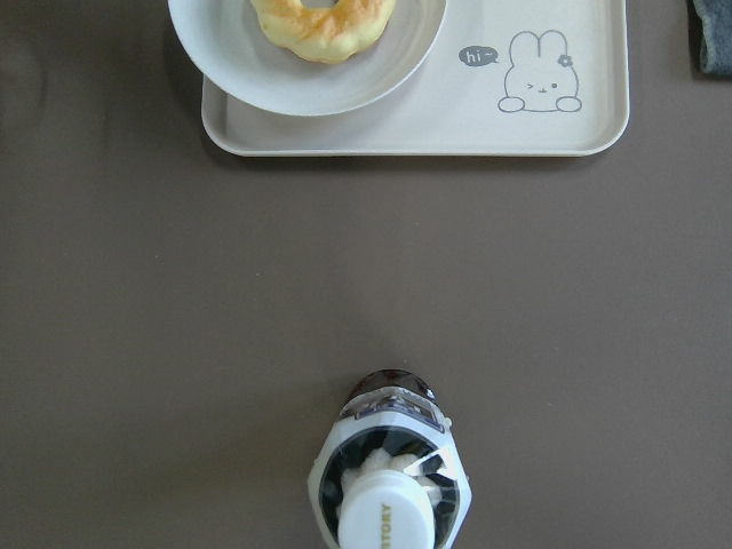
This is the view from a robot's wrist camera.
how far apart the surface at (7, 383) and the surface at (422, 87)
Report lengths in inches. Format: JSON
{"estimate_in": 14.8}

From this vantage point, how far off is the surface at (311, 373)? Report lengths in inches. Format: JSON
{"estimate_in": 14.8}

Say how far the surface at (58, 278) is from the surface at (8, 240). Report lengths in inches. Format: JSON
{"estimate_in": 2.0}

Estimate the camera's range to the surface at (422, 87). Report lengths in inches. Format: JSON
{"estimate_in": 15.4}

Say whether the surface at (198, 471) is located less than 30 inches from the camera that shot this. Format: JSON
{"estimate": true}

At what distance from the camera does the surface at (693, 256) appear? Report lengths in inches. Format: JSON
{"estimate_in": 14.6}

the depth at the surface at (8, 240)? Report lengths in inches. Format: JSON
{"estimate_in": 15.7}

